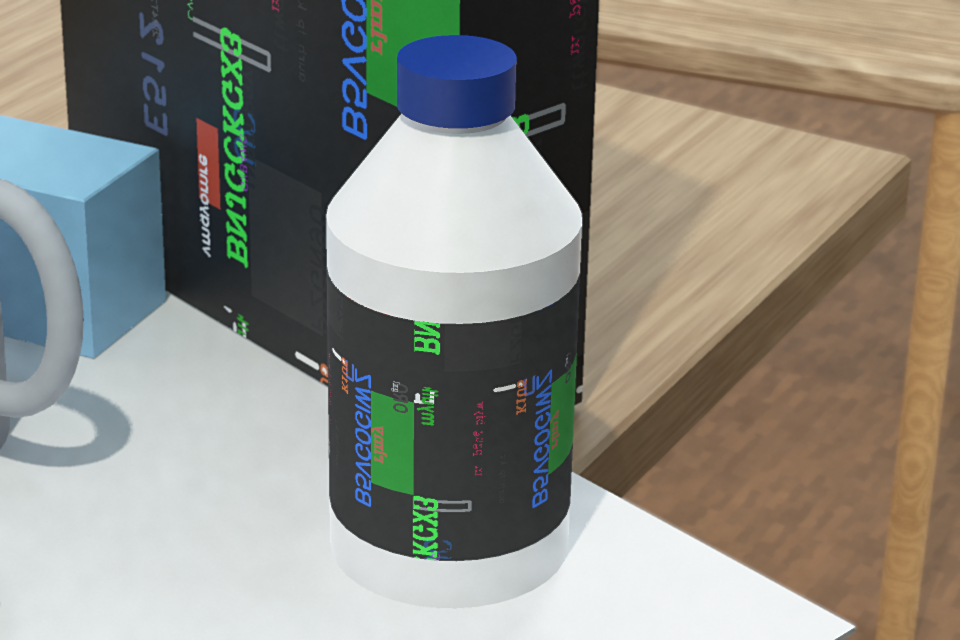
### Tell me the distance from the viewpoint to the bottle at (452,342). Report lengths in mm. Return JSON.
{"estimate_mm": 624}

### Does pixel (64,231) appear closer to the camera than pixel (475,233) in this picture? Return JSON.
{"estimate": false}

### 1400 millimeters: is pixel (278,7) farther than that from the camera? Return JSON.
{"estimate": false}

### Estimate how far from the lens pixel (239,297) is. Report lengths in mm. Return JSON.
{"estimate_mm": 787}

### Find the distance between pixel (232,53) and the camera. Report lengths in mm. Return JSON.
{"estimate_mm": 748}

### Guess how far pixel (512,510) is from the lens. Report lengths in mm. Return JSON.
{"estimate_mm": 653}

### What's the depth to pixel (678,401) in mm? Return JSON.
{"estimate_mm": 787}

